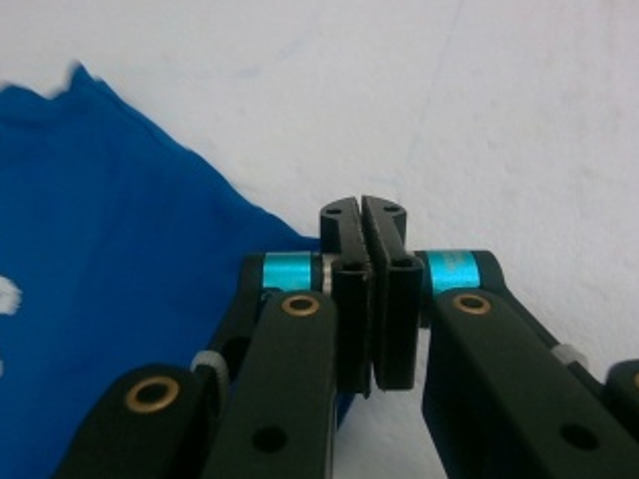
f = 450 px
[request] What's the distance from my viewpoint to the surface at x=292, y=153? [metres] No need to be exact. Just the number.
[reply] 0.18
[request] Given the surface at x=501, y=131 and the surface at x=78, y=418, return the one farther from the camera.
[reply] surface at x=501, y=131
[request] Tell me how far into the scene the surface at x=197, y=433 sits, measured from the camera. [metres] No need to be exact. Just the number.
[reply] 0.05
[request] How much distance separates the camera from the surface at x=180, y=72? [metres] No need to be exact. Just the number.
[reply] 0.23
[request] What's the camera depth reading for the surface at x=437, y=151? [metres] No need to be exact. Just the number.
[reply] 0.16
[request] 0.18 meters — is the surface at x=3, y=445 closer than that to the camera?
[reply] yes
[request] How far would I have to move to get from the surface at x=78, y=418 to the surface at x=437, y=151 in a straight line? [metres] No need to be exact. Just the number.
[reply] 0.15
